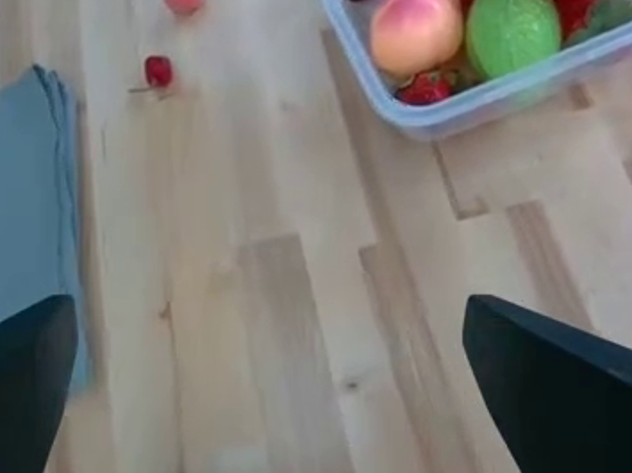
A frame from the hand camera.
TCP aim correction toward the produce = right 13 centimetres, up 5 centimetres
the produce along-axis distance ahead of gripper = 22 centimetres
